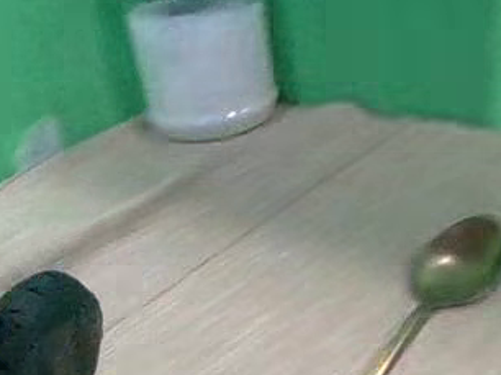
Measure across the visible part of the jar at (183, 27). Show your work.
Real span: about 10.6 cm
Endpoints: (129, 38), (266, 13)
Span in the image = sqrt((266 - 129)^2 + (38 - 13)^2) = 139 px
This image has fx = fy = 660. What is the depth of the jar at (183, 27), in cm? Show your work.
Distance from the camera = focal length * real span / span in the image = 660 * 10.6 / 139 = 50.3 cm
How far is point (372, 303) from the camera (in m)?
0.32
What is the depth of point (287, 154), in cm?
48.0
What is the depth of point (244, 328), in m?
0.32
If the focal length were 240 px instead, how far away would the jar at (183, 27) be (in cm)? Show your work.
Distance from the camera = focal length * real span / span in the image = 240 * 10.6 / 139 = 18.3 cm
